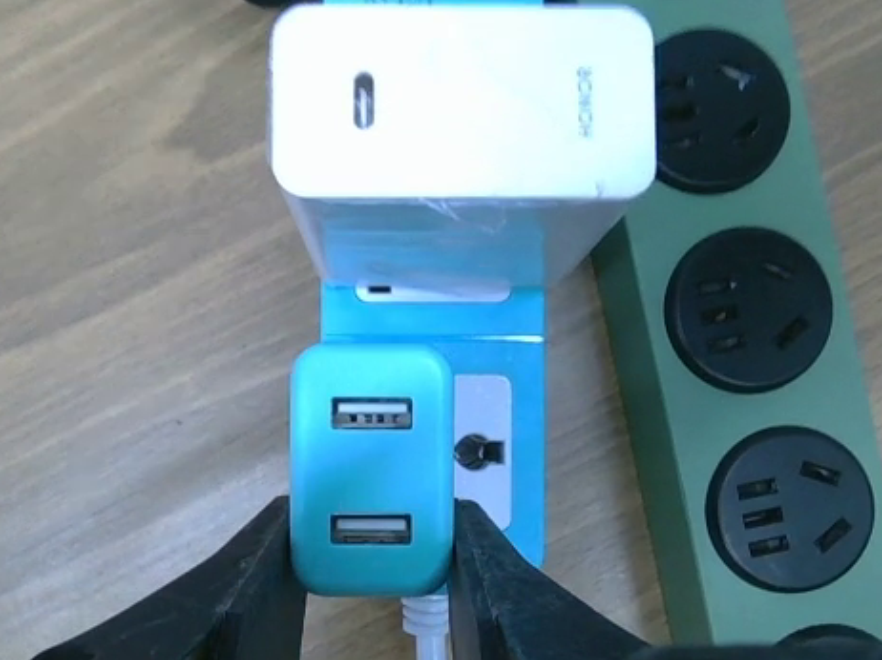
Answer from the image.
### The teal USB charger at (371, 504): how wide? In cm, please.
~2.5 cm

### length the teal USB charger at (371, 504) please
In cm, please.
~3.9 cm

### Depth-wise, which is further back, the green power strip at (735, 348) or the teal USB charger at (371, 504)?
the green power strip

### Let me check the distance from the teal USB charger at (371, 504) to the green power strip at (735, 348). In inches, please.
~3.7 in

